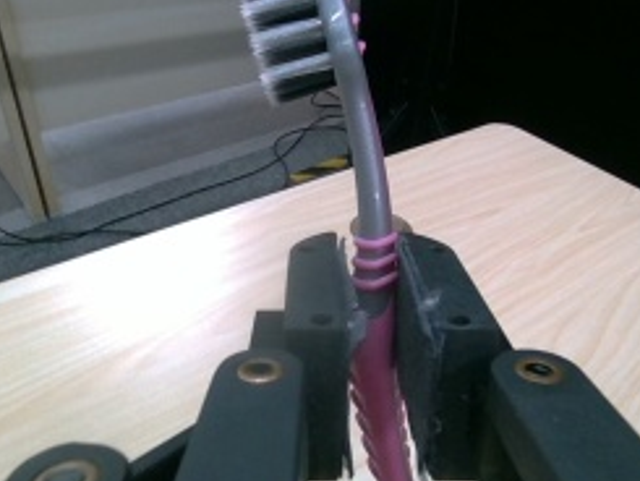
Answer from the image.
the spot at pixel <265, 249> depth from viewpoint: 41.2 cm
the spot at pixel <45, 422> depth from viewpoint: 28.7 cm
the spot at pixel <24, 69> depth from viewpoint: 125.7 cm
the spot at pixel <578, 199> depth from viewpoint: 50.0 cm
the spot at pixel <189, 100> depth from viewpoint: 180.3 cm
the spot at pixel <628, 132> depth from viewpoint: 110.0 cm
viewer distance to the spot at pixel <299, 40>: 8.4 cm
